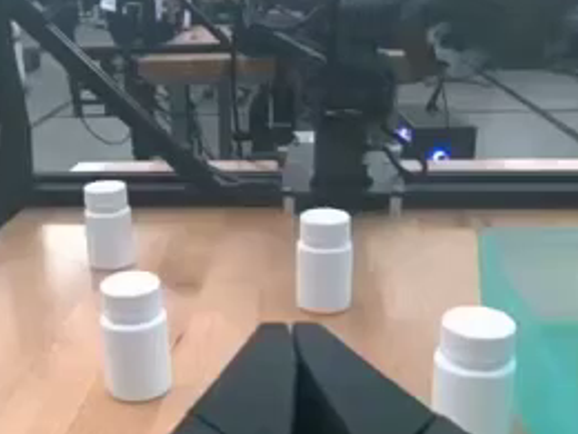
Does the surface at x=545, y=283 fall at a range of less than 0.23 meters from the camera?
no
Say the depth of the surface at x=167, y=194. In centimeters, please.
74.8 centimeters
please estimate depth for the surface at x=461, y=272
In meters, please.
0.591 meters
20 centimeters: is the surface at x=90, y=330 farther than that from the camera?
yes
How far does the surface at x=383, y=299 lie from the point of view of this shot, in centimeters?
54.6 centimeters
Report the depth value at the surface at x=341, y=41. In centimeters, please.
65.4 centimeters
